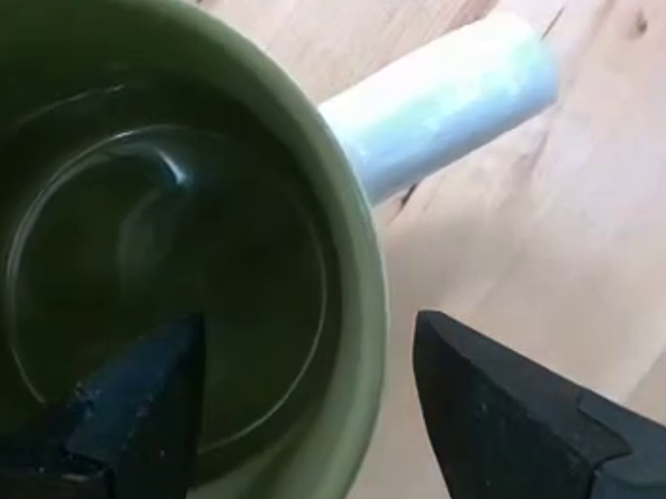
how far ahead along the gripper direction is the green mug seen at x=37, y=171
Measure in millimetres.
43 millimetres
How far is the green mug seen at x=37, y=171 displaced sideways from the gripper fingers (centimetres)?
left: 6.3 centimetres
